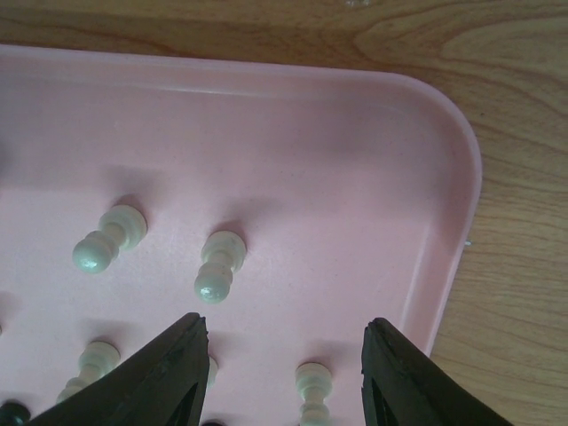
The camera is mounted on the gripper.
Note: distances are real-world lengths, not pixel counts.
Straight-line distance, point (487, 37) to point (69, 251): 0.163 m.
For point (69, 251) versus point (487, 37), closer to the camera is point (487, 37).
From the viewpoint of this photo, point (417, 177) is 0.116 m away.
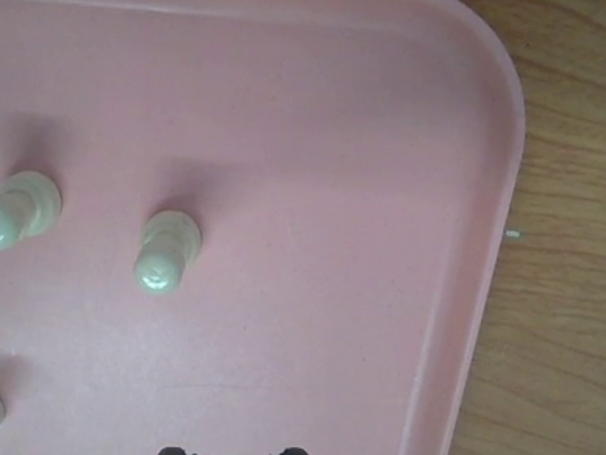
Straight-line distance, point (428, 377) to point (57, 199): 0.111 m.
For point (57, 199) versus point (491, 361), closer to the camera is point (57, 199).
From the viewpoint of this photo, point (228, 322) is 0.167 m away.
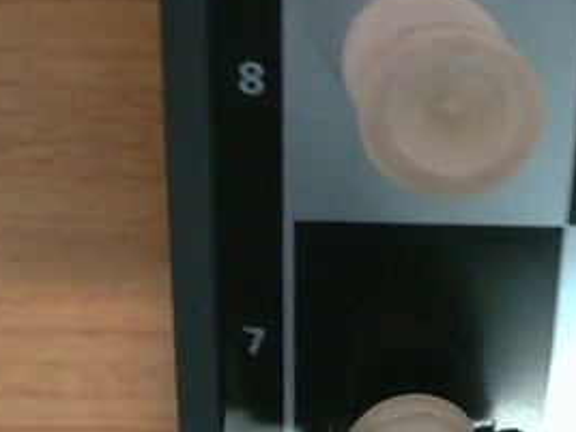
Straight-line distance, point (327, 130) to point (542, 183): 0.025 m.
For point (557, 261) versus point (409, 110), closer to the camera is point (409, 110).
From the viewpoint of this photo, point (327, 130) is 0.094 m away.
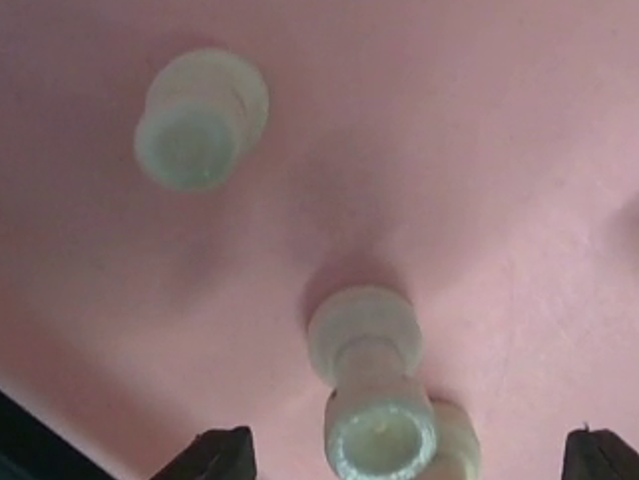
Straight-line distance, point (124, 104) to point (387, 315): 0.048 m.
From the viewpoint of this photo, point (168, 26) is 0.106 m away.
